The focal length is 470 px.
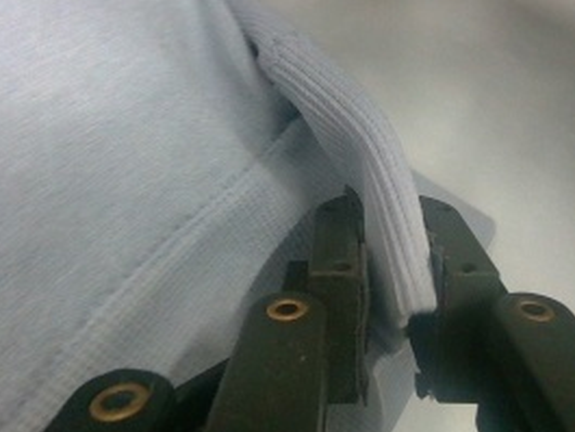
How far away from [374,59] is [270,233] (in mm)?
72

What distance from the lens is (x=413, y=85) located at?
0.148 meters

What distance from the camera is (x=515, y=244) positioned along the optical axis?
13.0 centimetres

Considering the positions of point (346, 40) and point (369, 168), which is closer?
point (369, 168)

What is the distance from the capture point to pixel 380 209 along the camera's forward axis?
0.089 meters

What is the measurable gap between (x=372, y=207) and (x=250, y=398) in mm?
46

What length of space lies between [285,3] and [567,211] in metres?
0.112

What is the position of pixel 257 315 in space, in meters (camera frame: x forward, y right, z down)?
(0.072, -0.004, 0.015)

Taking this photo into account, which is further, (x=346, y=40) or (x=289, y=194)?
(x=346, y=40)

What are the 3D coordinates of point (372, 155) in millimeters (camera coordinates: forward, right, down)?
(92, 17, -12)

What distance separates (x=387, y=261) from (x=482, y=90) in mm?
93

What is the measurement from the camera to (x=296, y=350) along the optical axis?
64mm

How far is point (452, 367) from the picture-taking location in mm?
77

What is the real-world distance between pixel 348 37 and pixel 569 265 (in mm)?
99

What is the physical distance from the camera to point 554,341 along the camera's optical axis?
2.42 inches

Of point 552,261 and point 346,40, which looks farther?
point 346,40

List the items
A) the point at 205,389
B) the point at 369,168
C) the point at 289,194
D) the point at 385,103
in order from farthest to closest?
the point at 385,103
the point at 289,194
the point at 369,168
the point at 205,389

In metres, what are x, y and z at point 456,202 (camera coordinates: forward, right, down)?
(0.133, 0.050, -0.004)

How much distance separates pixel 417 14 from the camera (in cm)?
16.0

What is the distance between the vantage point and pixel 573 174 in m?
0.140

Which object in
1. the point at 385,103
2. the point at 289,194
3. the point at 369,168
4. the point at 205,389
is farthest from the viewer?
the point at 385,103

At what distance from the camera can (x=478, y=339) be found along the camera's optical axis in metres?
0.075

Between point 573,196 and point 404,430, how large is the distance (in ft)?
0.290
